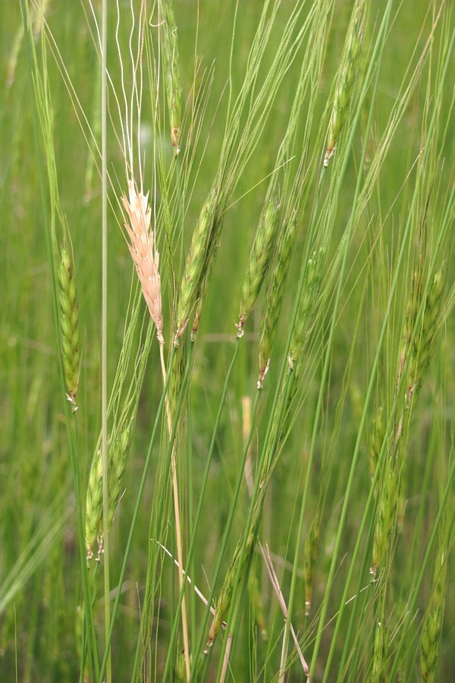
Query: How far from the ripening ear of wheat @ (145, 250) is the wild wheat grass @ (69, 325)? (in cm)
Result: about 3.7 cm
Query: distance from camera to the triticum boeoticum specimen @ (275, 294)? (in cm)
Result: about 35.2 cm
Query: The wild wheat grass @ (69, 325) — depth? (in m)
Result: about 0.346 m
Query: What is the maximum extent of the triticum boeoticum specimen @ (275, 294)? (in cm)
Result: about 6.1 cm
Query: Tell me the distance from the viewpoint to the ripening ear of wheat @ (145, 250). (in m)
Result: about 0.352 m
